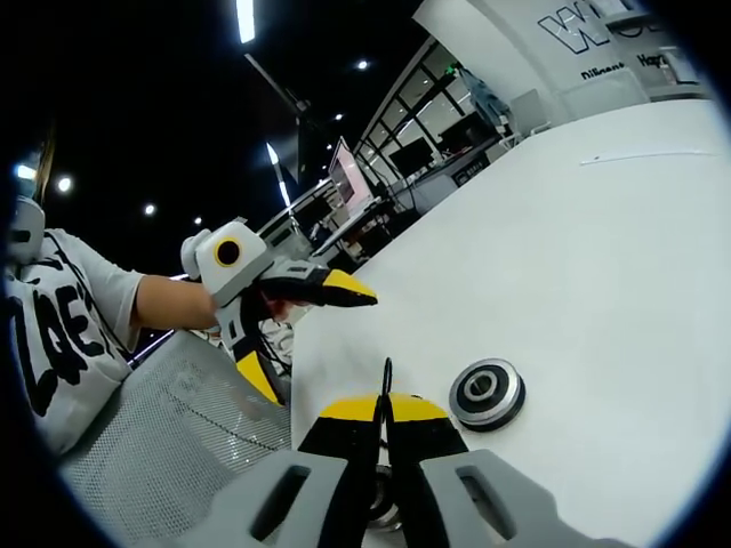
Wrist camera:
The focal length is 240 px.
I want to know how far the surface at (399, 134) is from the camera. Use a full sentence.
From the lens, the surface at (399, 134) is about 309 cm away.
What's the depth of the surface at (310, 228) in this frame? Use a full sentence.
The image puts the surface at (310, 228) at a depth of 290 cm.
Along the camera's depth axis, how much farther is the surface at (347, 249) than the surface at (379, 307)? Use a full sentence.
The additional distance from the camera to the surface at (347, 249), beyond the surface at (379, 307), is 263 cm.
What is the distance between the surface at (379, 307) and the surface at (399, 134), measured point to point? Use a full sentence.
The Euclidean distance from the surface at (379, 307) to the surface at (399, 134) measures 354 cm.
